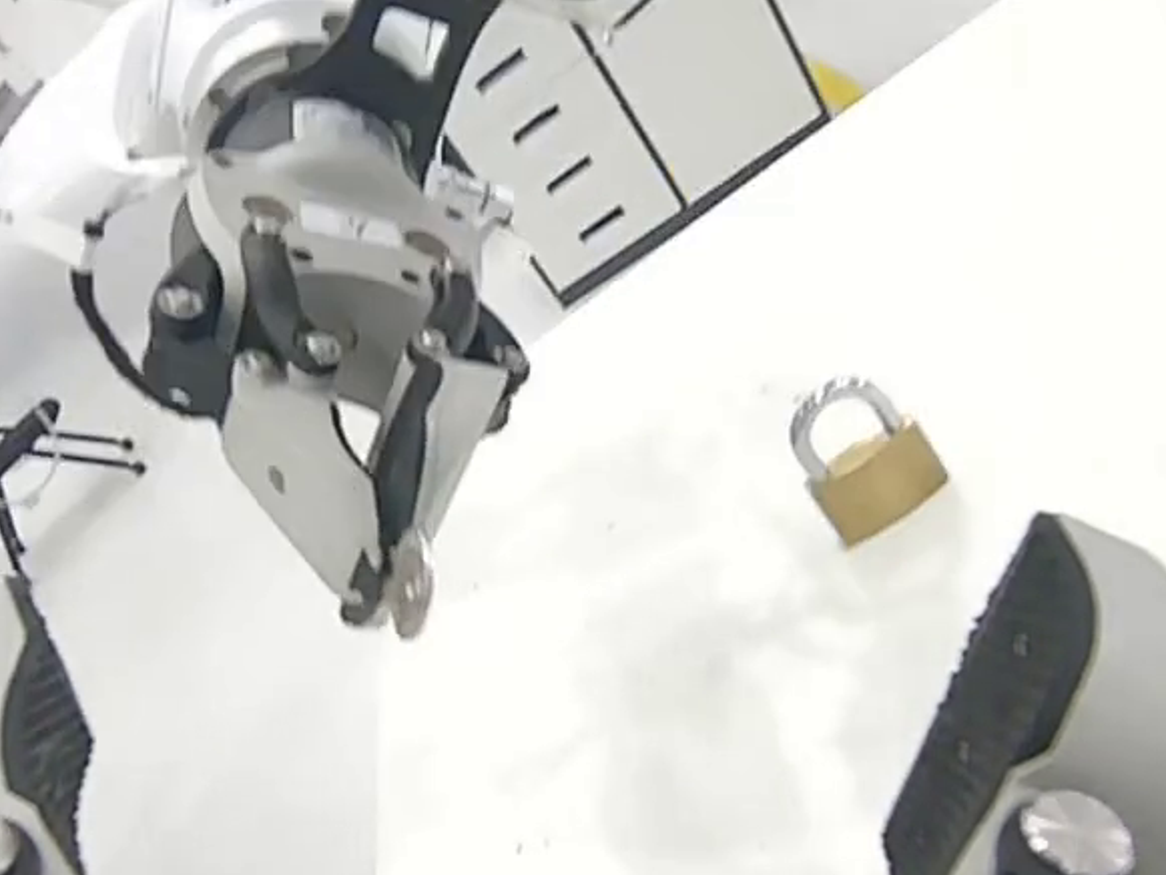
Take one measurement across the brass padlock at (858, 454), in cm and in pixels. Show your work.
Physical span ≈ 4.3 cm
Endpoints: (807, 489), (914, 417)
Apparent span = sqrt((914 - 807)^2 + (489 - 417)^2) = 129 px
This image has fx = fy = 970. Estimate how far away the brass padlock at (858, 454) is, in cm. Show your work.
Distance = focal length * physical span / apparent span = 970 * 4.3 / 129 = 32.3 cm
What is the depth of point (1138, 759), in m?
0.074
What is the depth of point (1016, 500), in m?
0.315
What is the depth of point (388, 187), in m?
0.239
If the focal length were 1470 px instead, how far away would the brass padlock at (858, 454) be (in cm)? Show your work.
Distance = focal length * physical span / apparent span = 1470 * 4.3 / 129 = 49.0 cm
